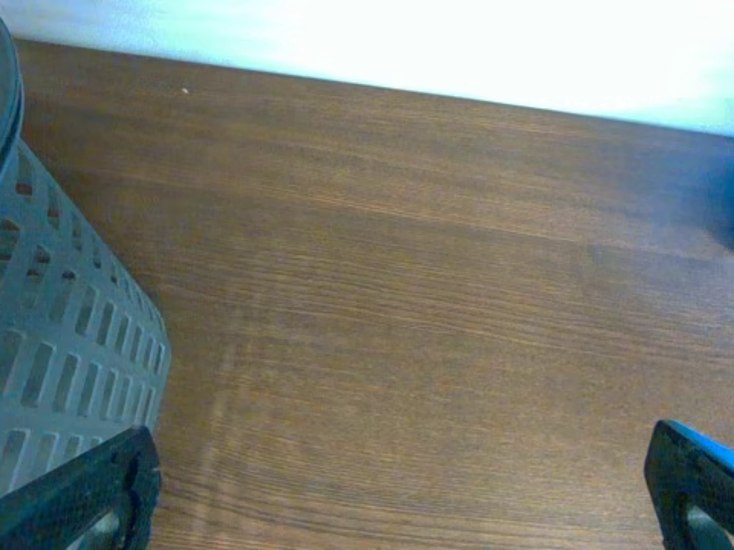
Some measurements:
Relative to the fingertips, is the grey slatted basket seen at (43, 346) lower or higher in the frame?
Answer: higher
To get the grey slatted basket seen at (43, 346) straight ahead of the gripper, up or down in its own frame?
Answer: down
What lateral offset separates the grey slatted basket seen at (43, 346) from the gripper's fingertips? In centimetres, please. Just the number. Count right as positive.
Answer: -16.3
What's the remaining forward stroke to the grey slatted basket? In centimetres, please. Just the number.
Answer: 11.4
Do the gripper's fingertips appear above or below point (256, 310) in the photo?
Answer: below
